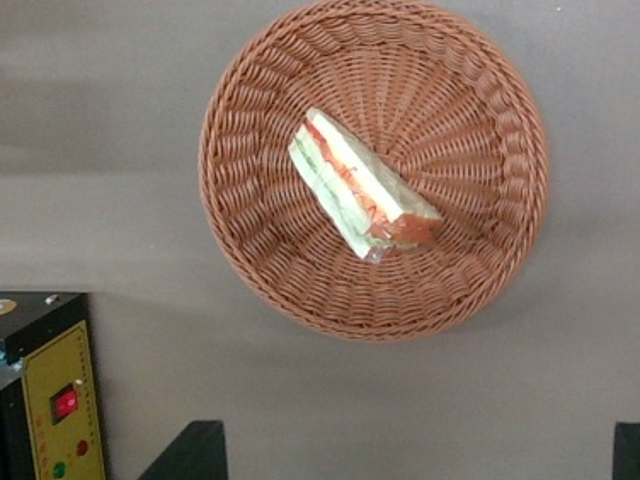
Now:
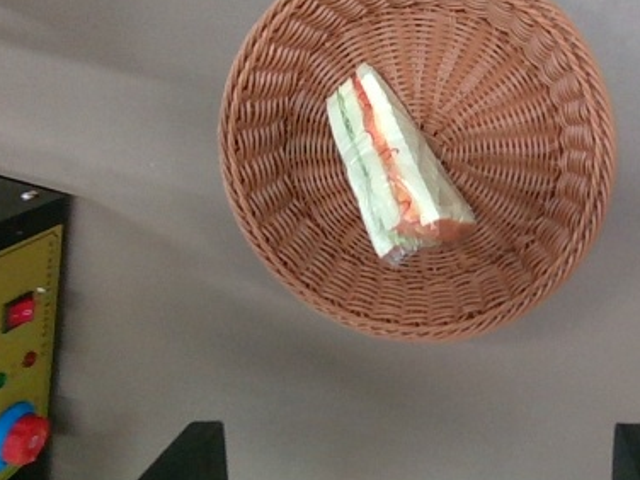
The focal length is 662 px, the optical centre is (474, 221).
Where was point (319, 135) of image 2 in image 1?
[289, 181]
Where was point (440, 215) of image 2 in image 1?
[403, 210]
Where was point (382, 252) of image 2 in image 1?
[362, 255]
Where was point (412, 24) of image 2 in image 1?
[344, 65]
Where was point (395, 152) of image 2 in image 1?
[354, 170]
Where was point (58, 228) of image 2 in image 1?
[82, 323]
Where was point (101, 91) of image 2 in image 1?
[93, 193]
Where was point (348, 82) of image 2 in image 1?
[301, 127]
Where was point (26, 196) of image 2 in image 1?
[48, 300]
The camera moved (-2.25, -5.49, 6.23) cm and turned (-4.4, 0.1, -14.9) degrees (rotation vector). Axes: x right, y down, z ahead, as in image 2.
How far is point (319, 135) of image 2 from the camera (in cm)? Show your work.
Same point in image 1: (289, 181)
Lens distortion: small
Corrected for the turn = (289, 181) rotated by (4.4, -0.1, 14.9) degrees = (309, 83)
Shift in y = 83 - 135 = -52 px
Pixels from centre = 83 - 221 = -138 px
Depth = (focal length × move down - pixels from centre × move ahead) / shift = (662 × (-5.49) - (-138) × 6.23) / (-52) = (-3634.38 - (-859.74)) / (-52) = -2774.64 / (-52) = 53.4 cm
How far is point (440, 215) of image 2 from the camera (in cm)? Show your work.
Same point in image 1: (403, 210)
Lens distortion: small
Corrected for the turn = (403, 210) rotated by (4.4, -0.1, 14.9) degrees = (413, 141)
Shift in y = 141 - 215 = -74 px
Pixels from centre = 141 - 221 = -80 px
Depth = (focal length × move down - pixels from centre × move ahead) / shift = (662 × (-5.49) - (-80) × 6.23) / (-74) = (-3634.38 - (-498.4)) / (-74) = -3135.98 / (-74) = 42.4 cm
